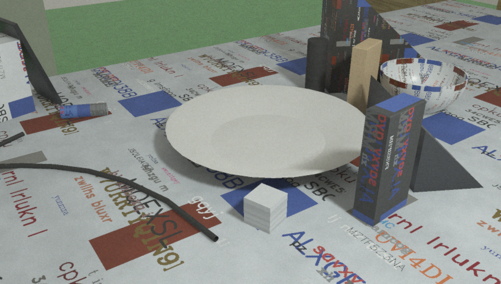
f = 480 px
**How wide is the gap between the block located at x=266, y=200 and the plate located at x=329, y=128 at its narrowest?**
1.1 cm

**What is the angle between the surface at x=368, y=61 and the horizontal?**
89°

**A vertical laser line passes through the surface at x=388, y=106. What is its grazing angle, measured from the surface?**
90°

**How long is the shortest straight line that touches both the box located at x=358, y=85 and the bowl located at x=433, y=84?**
0.7 cm

